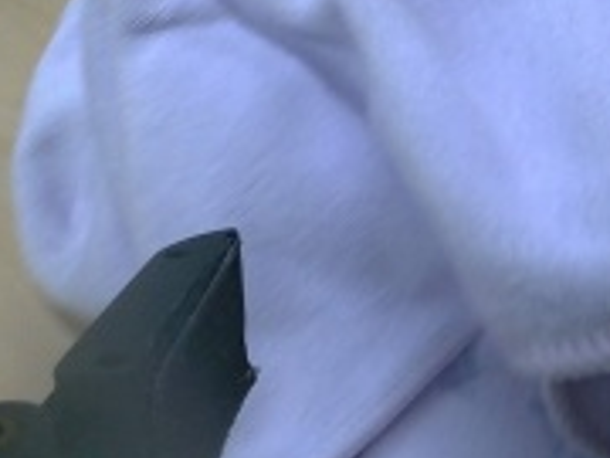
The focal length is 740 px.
- Would you say the spot at (374, 385) lies more than 20 cm from where the camera is?
- No.
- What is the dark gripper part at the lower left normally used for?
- Grasping and holding objects
- Quick one: the spot at (516, 69) nearer the lens than the spot at (506, 283)?
- No.
- Of the spot at (550, 188) and the folded cloth near (472, 415), which one is farther from the camera? Reply in plain English.
- It's the folded cloth near (472, 415).
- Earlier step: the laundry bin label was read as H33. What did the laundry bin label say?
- The laundry bin label said H33.
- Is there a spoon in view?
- No, there isn't a spoon in view.
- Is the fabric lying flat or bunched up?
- It is bunched up, with loose folds.
